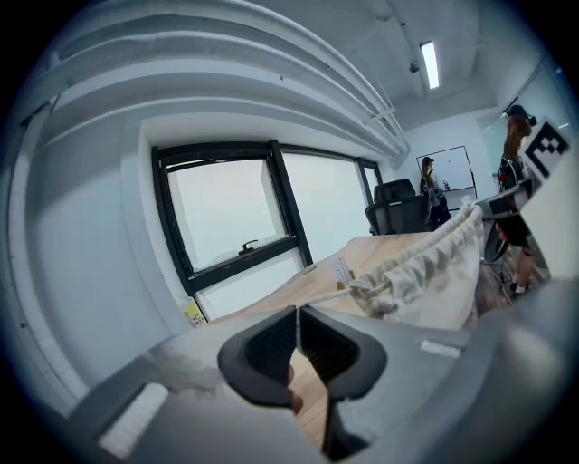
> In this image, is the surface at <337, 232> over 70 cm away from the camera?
yes
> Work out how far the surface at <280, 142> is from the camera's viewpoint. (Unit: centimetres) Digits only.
112.1
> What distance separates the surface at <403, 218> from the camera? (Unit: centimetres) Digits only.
93.7
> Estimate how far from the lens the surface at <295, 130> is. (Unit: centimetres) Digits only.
97.1
